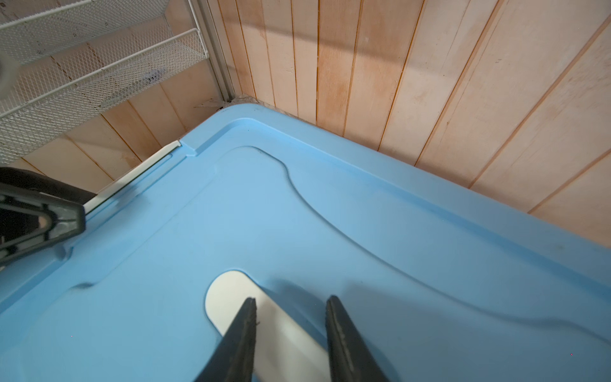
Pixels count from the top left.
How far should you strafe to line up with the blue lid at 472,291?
right by 3.1 in
